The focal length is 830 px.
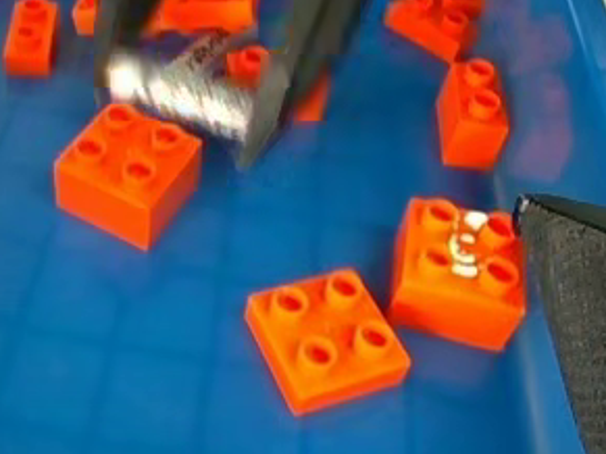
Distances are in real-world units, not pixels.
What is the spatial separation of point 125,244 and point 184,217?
0.019 meters

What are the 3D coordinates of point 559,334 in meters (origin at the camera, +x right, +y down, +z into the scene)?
(0.028, 0.012, 0.099)

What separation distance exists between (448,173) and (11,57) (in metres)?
0.146

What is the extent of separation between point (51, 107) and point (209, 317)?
93 millimetres

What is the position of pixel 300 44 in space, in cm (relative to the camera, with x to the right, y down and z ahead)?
(-0.1, -4.8, 21.8)

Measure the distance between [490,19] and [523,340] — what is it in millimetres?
125

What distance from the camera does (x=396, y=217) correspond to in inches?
9.81

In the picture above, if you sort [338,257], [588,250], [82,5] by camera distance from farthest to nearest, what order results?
[82,5], [338,257], [588,250]

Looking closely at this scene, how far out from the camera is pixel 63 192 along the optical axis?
0.226 metres

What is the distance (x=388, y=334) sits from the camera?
207mm

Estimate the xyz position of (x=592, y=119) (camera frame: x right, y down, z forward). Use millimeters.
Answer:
(68, -26, 209)

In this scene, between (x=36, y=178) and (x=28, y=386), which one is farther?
(x=36, y=178)

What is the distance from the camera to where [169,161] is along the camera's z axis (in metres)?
0.225

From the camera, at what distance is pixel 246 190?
246 mm

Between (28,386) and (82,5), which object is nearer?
(28,386)

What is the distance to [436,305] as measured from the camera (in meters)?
0.216

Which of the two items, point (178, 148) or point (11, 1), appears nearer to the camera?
point (178, 148)

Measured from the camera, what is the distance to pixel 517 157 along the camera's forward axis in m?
0.249

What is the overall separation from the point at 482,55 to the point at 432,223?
0.310 ft

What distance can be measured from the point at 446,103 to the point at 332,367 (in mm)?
110

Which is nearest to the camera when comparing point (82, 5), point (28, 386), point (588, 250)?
point (588, 250)

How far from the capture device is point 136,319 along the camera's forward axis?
0.214m

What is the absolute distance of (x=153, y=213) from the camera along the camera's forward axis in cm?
21.8
